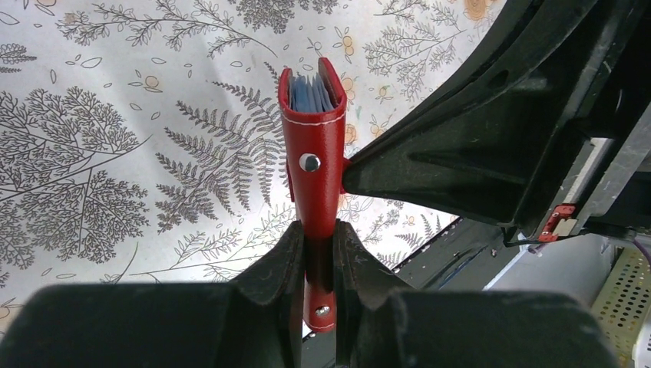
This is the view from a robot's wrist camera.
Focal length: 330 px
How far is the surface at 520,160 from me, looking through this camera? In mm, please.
Around 137 mm.
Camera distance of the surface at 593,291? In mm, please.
Around 702 mm.
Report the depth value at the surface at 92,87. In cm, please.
Around 19.4 cm.
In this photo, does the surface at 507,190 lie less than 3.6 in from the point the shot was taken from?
No.
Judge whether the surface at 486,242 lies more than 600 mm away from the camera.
No.
